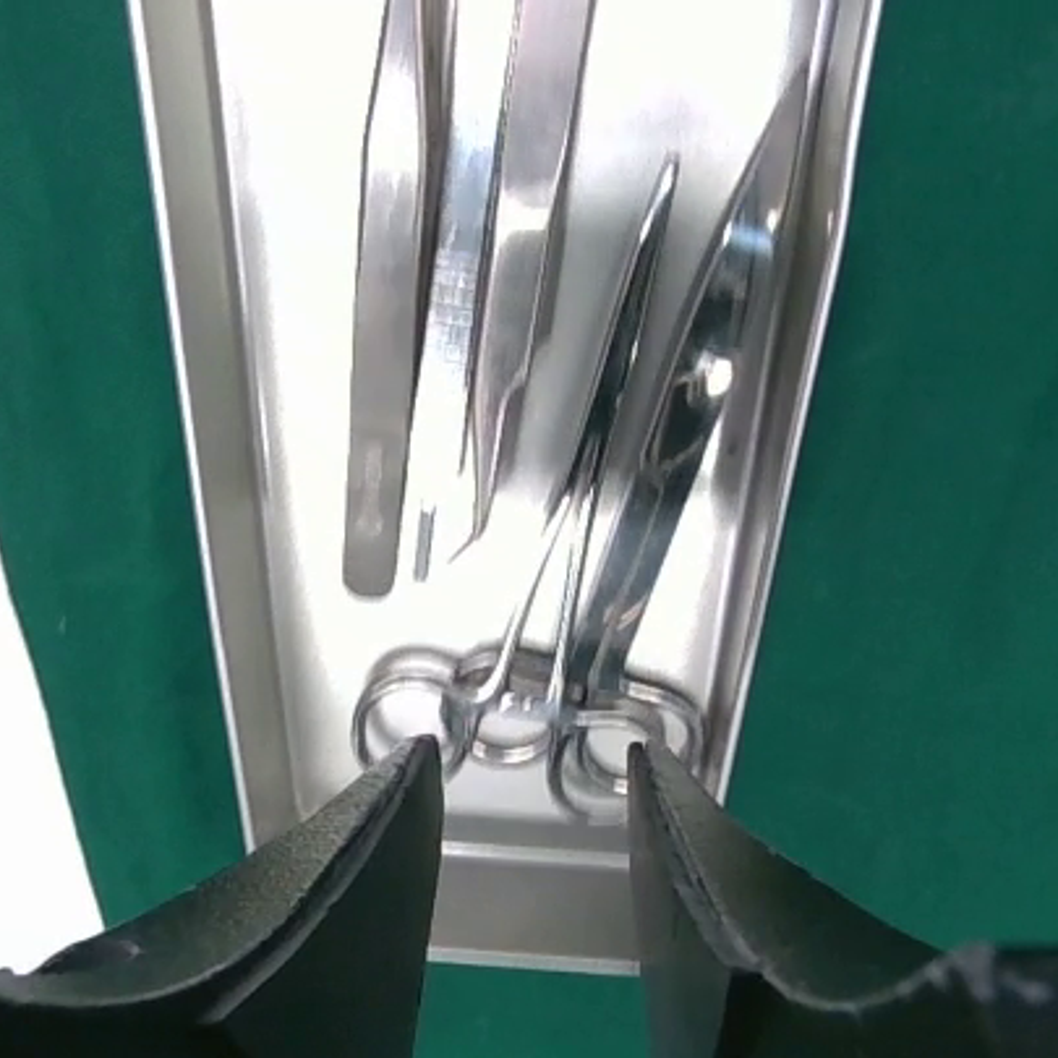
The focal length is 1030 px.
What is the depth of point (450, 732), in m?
0.21
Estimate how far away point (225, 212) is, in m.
0.16
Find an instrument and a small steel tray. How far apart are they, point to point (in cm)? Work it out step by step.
Instrument: at (411, 77), depth ~ 14.7 cm
Small steel tray: at (254, 90), depth ~ 14.9 cm
Difference across the image ~ 2.3 cm
Depth difference = 14.9 - 14.7 = 0.2 cm
Total distance = sqrt(difference across the image**2 + depth difference**2) = sqrt(2.3**2 + 0.2**2) = 2.3 cm
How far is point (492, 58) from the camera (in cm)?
14.6
